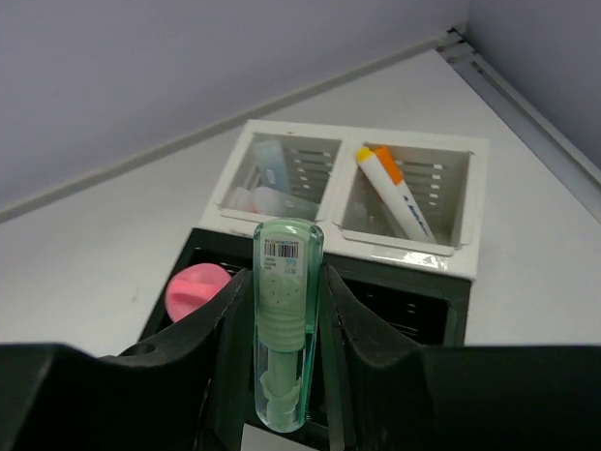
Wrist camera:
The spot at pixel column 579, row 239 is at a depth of 0.339 metres.
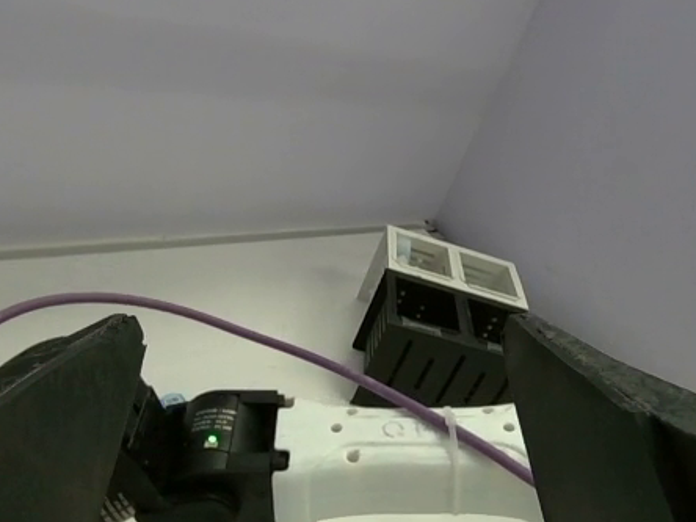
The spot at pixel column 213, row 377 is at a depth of 0.680 metres.
